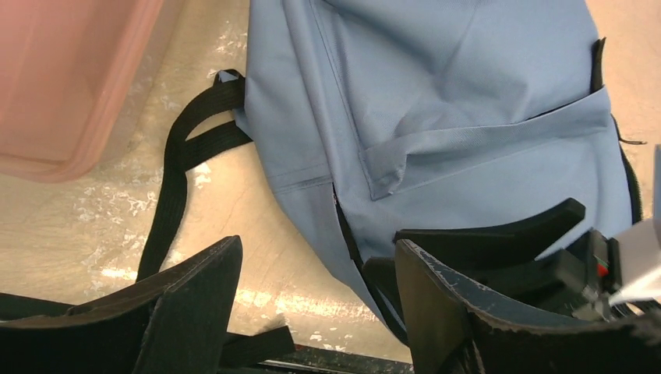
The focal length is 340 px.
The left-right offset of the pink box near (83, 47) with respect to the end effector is 0.12 m left.
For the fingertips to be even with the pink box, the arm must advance 0.09 m.
